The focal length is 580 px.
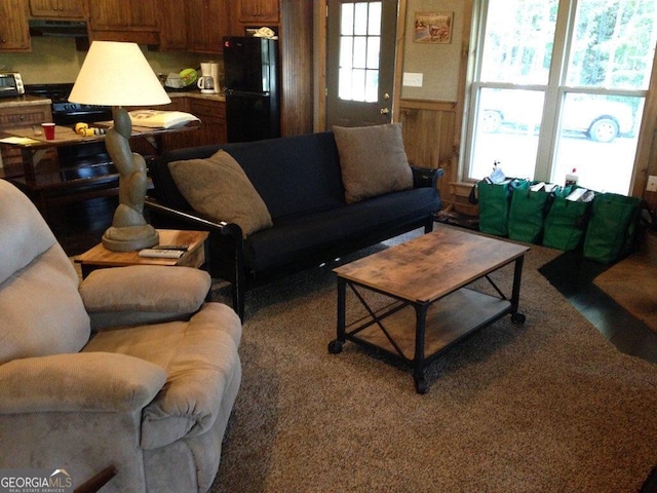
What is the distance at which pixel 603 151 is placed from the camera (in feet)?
14.3

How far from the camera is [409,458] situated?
2090 mm

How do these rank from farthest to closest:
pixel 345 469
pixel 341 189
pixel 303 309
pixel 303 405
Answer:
1. pixel 341 189
2. pixel 303 309
3. pixel 303 405
4. pixel 345 469

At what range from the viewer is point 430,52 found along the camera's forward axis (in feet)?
16.1

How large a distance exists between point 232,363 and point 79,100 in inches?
56.2

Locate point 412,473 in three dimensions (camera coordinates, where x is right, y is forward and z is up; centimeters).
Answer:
(29, 202, -79)

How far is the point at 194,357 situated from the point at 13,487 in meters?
0.60

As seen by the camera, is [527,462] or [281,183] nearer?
[527,462]

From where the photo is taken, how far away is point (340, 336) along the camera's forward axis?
278 centimetres

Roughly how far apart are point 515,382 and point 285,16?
13.6 feet

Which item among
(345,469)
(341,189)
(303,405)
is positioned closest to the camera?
(345,469)

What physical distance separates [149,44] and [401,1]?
311cm

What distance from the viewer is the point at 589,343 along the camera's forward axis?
2924 millimetres

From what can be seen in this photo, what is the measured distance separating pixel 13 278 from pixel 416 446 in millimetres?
1528

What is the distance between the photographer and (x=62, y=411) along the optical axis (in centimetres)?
156

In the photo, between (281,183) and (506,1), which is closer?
(281,183)

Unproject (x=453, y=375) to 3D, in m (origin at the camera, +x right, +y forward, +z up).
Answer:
(0.56, 2.62, -0.58)

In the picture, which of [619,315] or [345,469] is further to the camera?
[619,315]

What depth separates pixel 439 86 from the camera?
4.95 metres

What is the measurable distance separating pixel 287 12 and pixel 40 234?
13.1 feet

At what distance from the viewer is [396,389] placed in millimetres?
2502

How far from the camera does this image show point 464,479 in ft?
6.55

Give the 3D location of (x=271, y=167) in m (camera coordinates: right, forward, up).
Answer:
(-0.36, 3.64, 0.50)
